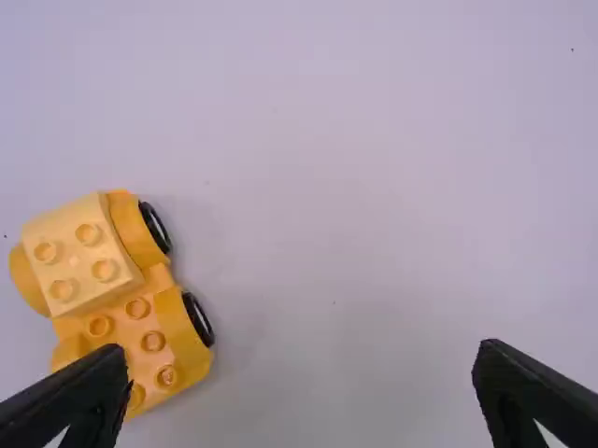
Q: By how much should the gripper move forward to bring its tips level with the cab located at x=78, y=255?
[a] 0.015 metres
[b] 0.029 metres
[c] 0.008 metres
[d] 0.054 metres
A: d
Q: Before grasping the cab located at x=78, y=255, what lateral and vertical alignment move is needed?
[a] 0.089 metres to the left / 0.000 metres up
[b] 0.089 metres to the right / 0.000 metres up
A: a
